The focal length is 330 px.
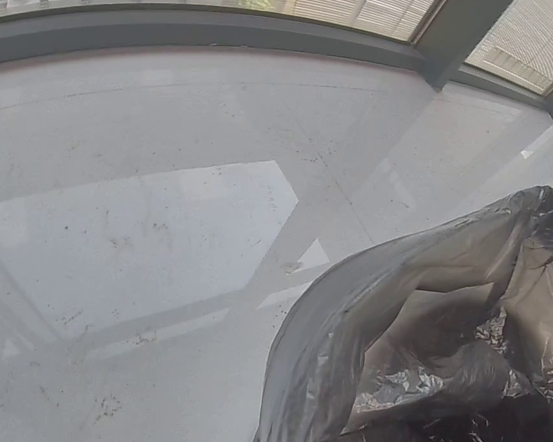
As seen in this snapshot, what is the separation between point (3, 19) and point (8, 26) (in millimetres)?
23

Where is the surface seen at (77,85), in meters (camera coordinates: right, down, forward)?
(-0.345, -0.254, 0.534)

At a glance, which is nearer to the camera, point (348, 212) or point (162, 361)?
point (162, 361)

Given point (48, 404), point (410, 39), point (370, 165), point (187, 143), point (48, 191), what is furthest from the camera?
point (410, 39)

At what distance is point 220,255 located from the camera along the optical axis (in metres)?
0.438

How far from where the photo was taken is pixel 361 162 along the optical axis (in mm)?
685

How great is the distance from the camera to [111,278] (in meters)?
0.363

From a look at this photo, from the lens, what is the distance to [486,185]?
0.855 metres

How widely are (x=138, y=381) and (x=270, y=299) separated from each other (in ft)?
0.633

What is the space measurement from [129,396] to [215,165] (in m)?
0.359

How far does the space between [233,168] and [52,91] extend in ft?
1.140

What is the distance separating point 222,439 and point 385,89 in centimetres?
94.9

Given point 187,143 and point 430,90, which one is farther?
point 430,90

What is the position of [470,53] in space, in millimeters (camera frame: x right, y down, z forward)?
(609, -548, 961)

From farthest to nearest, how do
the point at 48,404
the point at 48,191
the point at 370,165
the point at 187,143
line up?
the point at 370,165 > the point at 187,143 > the point at 48,191 > the point at 48,404

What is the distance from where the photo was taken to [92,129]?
48.6 cm

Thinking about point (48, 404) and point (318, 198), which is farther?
point (318, 198)

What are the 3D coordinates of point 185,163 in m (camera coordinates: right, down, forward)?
(-0.138, -0.089, 0.509)

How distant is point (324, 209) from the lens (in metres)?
0.564

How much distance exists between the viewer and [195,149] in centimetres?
53.5

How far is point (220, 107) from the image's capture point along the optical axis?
2.040ft

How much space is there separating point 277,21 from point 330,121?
1.022 feet

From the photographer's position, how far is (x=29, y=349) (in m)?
0.283
